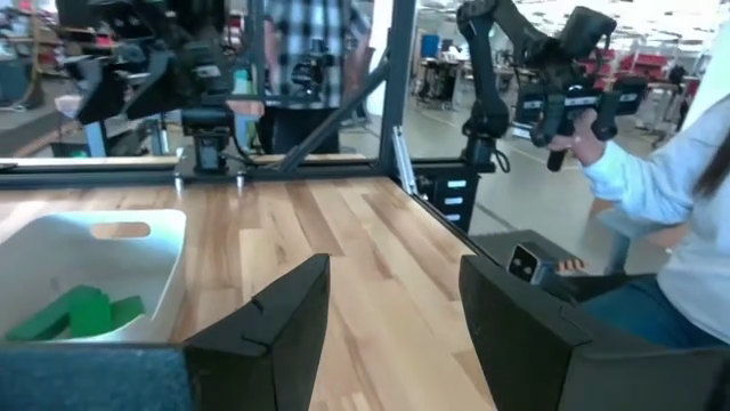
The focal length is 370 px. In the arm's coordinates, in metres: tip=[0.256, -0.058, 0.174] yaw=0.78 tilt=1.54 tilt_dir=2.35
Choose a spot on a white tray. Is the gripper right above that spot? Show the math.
White tray: pixel (57, 258)
Spot straight below the gripper: below the picture
Error right in the picture ≈ -0.321 m
Error up in the picture ≈ 0.234 m
Picture right, in the arm's axes = (cos(yaw), sin(yaw)) = (cos(0.78), sin(0.78)) = (0.711, 0.703)
Picture up, in the arm's axes = (-sin(yaw), cos(yaw)) = (-0.703, 0.711)
Move = error right × picture right + error up × picture up = -0.321 × (0.711, 0.703) + 0.234 × (-0.703, 0.711) = (-0.393, -0.059) m
Goal = tip + move = (0.256, -0.058) + (-0.393, -0.059) = (-0.137, -0.117) m
Distance to move = √((-0.393)² + (-0.059)²) = 0.397 m
Lined up (within 0.02 m)? 0.397 ≥ 0.02, so no
